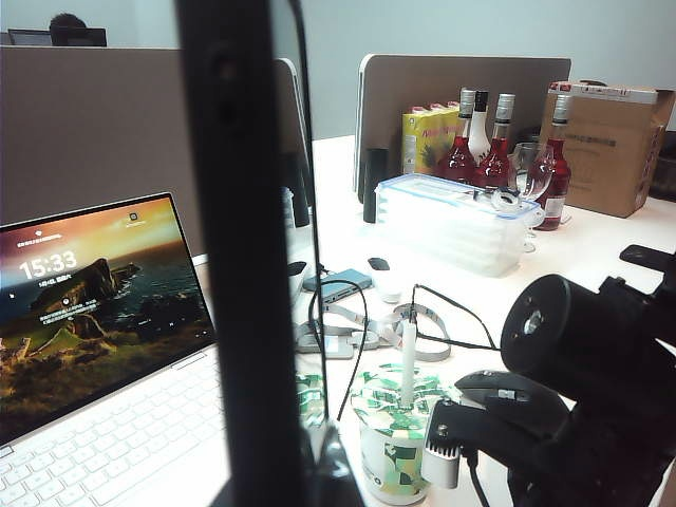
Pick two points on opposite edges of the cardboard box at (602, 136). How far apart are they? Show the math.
Actual span ≈ 29.3 cm
Opposite edges: (590, 209), (612, 85)
Span in the image = √((612 − 590)² + (209 − 85)²) = 126 px
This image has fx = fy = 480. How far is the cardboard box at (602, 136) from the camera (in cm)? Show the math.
Depth = focal length × actual span ÷ span in the image = 480 × 29.3 ÷ 126 = 111.6 cm
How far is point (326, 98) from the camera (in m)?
2.828
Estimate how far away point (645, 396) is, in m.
0.247
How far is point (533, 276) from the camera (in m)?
0.844
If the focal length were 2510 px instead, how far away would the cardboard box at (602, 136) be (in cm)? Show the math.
Depth = focal length × actual span ÷ span in the image = 2510 × 29.3 ÷ 126 = 583.7 cm
